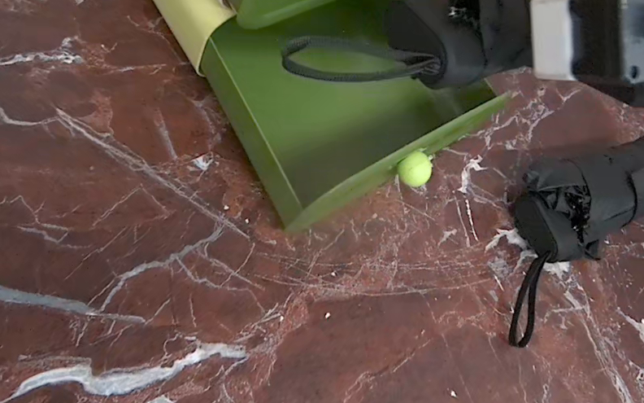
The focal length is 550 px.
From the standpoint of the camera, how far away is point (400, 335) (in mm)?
376

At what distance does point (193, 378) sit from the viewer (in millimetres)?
323

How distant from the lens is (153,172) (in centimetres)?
35.5

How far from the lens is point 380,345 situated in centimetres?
36.9

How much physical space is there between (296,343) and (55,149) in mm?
182

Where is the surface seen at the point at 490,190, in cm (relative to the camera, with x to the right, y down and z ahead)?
(14.2, -1.0, 45.0)

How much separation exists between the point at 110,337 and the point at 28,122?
0.131m

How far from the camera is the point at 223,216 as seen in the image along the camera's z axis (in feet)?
1.184

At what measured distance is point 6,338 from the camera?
0.299m

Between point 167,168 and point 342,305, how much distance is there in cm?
14.1

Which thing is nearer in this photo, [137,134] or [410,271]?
[137,134]

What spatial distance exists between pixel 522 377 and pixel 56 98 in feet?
1.180

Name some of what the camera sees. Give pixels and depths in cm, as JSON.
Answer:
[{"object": "black umbrella", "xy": [436, 41], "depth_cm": 25.9}, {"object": "open bottom drawer", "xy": [326, 127], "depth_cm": 40.1}, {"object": "desk", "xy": [6, 320], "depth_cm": 30.1}]

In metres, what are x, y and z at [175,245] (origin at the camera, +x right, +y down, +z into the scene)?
(-0.087, 0.023, 0.344)

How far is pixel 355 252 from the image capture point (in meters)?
0.385

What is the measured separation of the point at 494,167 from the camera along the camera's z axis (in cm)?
46.2

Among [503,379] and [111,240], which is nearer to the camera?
[111,240]

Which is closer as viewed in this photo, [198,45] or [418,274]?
[198,45]
